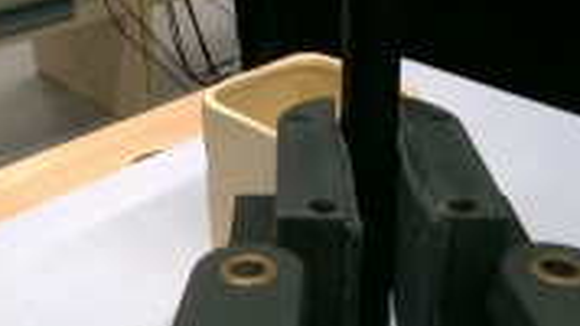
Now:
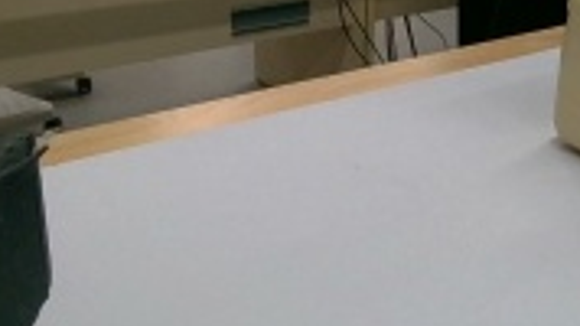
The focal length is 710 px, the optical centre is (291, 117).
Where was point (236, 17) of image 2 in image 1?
out of view
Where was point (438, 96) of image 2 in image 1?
[111, 208]
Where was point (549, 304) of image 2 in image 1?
out of view
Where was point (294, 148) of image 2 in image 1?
out of view
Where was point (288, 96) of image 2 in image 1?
out of view
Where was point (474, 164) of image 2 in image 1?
out of view
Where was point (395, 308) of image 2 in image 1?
out of view
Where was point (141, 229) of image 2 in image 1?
out of view
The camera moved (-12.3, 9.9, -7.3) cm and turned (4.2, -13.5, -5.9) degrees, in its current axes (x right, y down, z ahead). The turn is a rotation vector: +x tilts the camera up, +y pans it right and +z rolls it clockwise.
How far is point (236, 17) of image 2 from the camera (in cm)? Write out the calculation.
Same point in image 1: out of view, so can't triangulate
Estimated depth ~ 164.3 cm
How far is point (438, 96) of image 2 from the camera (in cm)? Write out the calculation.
Same point in image 1: (111, 208)
Lens distortion: small
Without the rotation = (111, 208) rotated by (-4.2, 13.5, 5.9) degrees = (270, 248)
Shift in x = 270 - 438 = -168 px
Pixels from centre = 270 - 291 = -21 px
Depth = (focal length * move right - pixels from centre * move ahead) / shift = (710 * (-12.3) - (-21) * (-7.3)) / (-168) = (-8733 - 153.3) / (-168) = -8886.3 / (-168) = 52.9 cm
